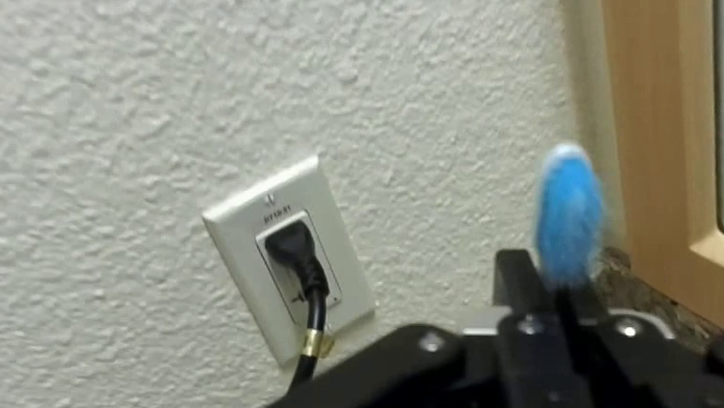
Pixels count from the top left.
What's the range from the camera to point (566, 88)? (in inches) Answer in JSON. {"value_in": 18.1}
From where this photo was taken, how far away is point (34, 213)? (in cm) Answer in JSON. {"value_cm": 33.8}
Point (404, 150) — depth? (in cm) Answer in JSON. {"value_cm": 42.6}
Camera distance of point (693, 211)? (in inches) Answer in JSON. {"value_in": 15.8}
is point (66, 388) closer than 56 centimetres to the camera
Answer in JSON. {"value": true}
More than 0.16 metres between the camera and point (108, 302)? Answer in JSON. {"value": true}
